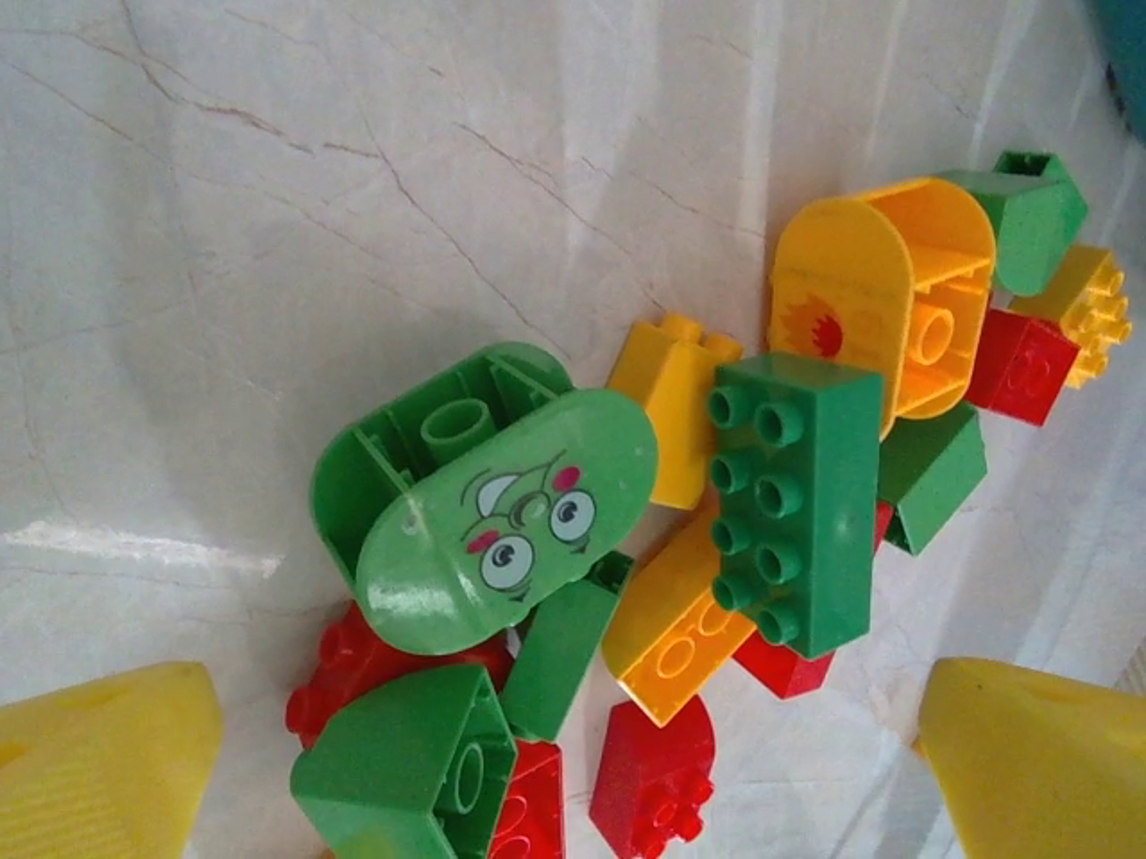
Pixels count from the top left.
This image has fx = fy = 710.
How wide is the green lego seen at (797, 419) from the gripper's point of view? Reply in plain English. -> roughly 3.4 cm
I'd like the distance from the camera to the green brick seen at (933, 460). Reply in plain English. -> I'd estimate 20.4 cm.
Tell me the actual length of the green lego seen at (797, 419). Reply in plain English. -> I make the green lego seen at (797, 419) about 6.4 cm.
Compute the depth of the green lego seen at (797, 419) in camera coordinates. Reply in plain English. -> It's about 14.0 cm away.
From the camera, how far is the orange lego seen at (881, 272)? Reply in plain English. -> 15.0 cm.
